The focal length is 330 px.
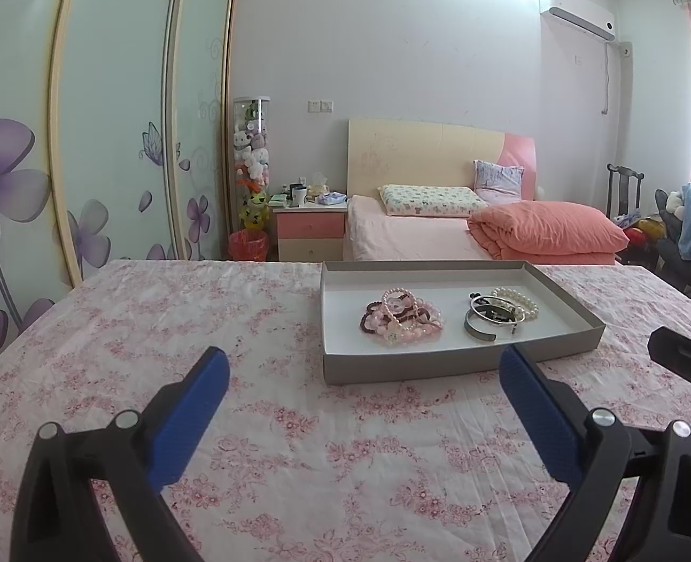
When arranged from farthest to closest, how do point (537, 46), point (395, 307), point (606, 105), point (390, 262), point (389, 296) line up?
1. point (606, 105)
2. point (537, 46)
3. point (390, 262)
4. point (389, 296)
5. point (395, 307)

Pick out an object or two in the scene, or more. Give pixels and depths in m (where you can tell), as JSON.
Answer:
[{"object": "white pearl bracelet", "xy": [518, 299]}, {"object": "pink quilt", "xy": [549, 228], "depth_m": 1.178}, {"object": "nightstand", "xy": [310, 228], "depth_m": 2.075}, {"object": "shallow grey tray", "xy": [460, 362], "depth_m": 0.288}]

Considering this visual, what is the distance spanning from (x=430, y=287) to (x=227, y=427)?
1.087 feet

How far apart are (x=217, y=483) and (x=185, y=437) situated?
160mm

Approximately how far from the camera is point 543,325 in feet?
1.21

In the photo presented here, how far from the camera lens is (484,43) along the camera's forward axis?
1.85m

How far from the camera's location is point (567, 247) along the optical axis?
1159 millimetres

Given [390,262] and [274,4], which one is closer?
[390,262]

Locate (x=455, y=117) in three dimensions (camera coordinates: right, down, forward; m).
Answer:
(0.802, -1.205, 2.117)

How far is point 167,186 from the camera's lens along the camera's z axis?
1.39 metres

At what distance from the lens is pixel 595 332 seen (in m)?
0.29

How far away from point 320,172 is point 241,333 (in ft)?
6.79

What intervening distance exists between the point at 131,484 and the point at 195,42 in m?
2.03

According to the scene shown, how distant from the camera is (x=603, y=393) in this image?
24.7cm

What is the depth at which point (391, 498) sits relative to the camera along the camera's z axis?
0.19 metres

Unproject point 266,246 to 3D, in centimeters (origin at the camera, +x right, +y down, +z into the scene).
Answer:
(-51.1, -22.0, 207.2)

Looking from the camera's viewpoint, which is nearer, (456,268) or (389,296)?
(389,296)

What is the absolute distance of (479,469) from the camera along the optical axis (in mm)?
200
